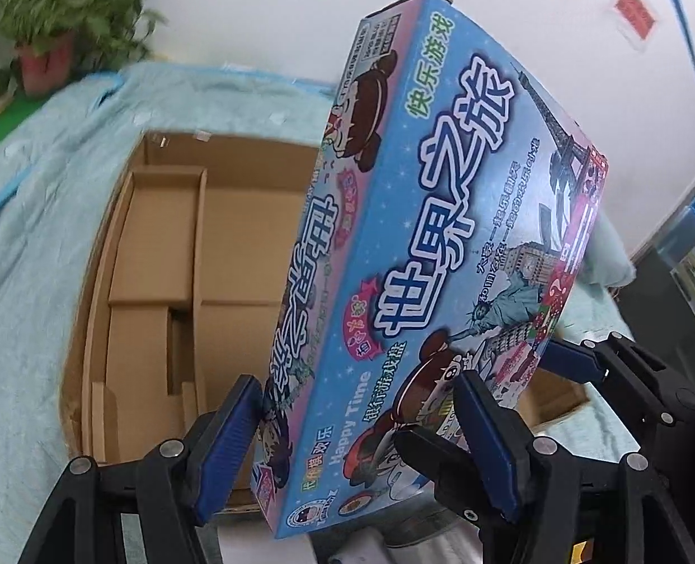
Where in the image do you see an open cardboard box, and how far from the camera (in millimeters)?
[191, 257], 295 millimeters

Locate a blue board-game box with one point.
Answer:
(431, 246)

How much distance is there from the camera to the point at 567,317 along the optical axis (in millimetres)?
527

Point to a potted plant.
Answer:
(51,28)

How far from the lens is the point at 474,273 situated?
101 mm

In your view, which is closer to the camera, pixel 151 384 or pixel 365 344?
pixel 365 344

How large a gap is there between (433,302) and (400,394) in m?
0.033

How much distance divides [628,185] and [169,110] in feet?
6.514

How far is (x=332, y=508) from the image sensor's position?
0.122m

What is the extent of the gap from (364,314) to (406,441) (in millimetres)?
58

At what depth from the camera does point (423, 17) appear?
61mm

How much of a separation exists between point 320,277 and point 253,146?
1.139ft

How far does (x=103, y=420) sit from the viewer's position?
0.179 m

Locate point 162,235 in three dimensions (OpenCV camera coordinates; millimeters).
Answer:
(-179, -45, 298)

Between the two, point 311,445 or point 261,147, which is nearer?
point 311,445

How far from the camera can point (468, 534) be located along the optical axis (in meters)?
0.188

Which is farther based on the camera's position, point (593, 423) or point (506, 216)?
point (593, 423)

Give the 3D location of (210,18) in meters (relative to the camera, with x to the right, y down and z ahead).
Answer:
(-0.333, -0.628, 0.593)

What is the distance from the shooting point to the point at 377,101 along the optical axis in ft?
0.238

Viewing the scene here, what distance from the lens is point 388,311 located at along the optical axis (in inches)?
3.54
